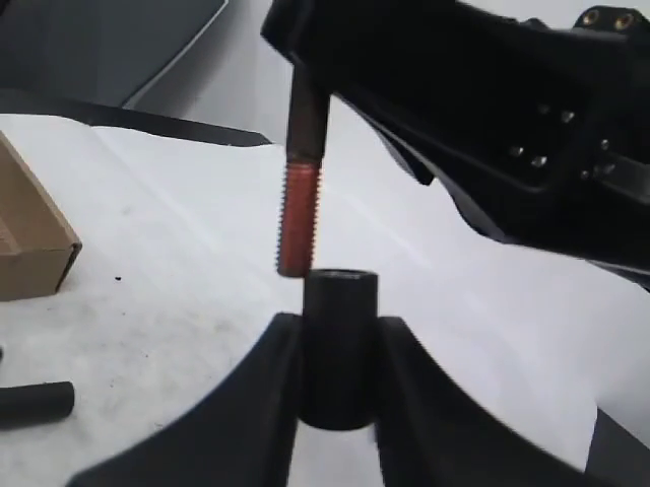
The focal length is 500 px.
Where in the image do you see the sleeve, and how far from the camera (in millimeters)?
[341, 294], 108 millimeters

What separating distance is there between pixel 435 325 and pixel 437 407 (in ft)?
1.726

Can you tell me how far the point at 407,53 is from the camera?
0.354ft

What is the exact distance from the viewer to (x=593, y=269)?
0.655 metres

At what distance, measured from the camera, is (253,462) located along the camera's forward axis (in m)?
0.065

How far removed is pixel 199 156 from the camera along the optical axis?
2.118 feet

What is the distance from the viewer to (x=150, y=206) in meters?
0.477

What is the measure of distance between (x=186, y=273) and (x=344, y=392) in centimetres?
33.0

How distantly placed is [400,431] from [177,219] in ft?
1.406

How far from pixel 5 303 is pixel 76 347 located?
0.049 meters

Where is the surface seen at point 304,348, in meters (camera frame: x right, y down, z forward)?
(-0.005, 0.028, 0.110)

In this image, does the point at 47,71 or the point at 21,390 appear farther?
the point at 47,71

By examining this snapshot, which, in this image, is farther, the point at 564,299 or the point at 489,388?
the point at 564,299

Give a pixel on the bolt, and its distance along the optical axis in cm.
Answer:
[300, 218], 10.8 cm

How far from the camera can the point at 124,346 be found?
0.315m

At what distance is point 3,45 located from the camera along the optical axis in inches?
39.02

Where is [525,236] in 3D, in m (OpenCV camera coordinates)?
(0.049, 0.004, 0.123)

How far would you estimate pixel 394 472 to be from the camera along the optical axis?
8.8cm

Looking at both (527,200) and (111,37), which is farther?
(111,37)
